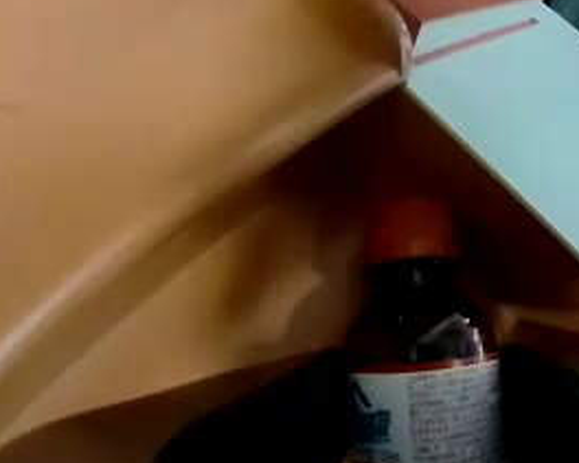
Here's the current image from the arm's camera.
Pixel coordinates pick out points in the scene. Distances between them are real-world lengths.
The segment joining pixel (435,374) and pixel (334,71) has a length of 0.078m.
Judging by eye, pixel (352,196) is 0.129m from the camera.
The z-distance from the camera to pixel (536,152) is 0.150m.
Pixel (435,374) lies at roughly 0.069m from the camera.
